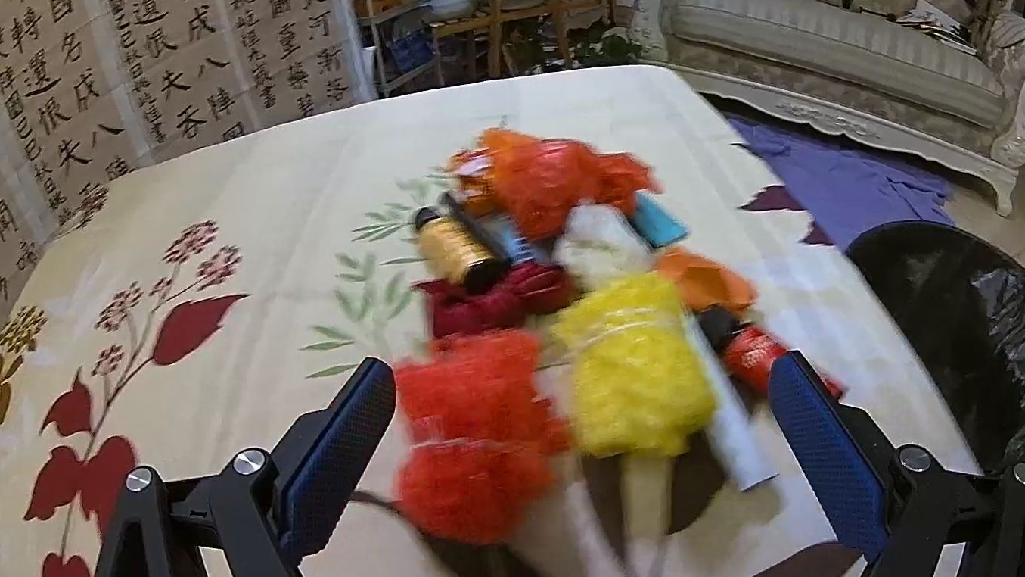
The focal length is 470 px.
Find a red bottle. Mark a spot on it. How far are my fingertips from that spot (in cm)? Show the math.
Where the fingertips would meet: pixel (580, 354), depth ≈ 13.1 cm
Red bottle: pixel (744, 347), depth ≈ 17.7 cm
Forward = object depth − fingertip depth = 17.7 − 13.1 = 4.6 cm
Right of the fingertips ≈ 6.7 cm
Down from the fingertips ≈ 1.2 cm
Total distance = √(forward² + right² + down²) = √(4.6² + 6.7² + 1.2²) = 8.2 cm
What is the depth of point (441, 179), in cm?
32.0
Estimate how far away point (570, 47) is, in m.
1.587
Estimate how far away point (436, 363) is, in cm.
14.7
